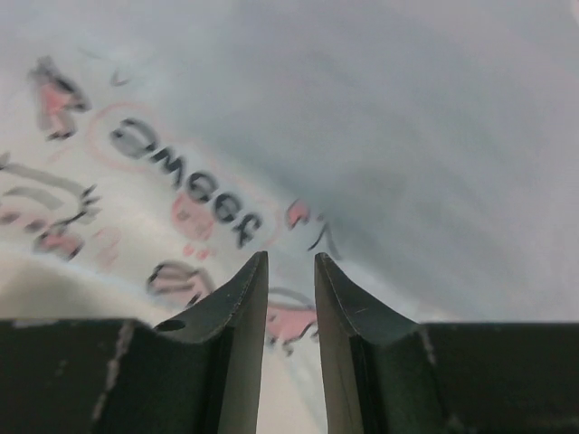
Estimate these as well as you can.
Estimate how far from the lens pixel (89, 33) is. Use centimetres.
28.7 cm
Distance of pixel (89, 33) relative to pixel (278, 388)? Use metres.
0.338 m
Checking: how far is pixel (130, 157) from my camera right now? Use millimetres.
294 mm
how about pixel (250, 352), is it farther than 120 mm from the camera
no
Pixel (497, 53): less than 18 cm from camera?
no
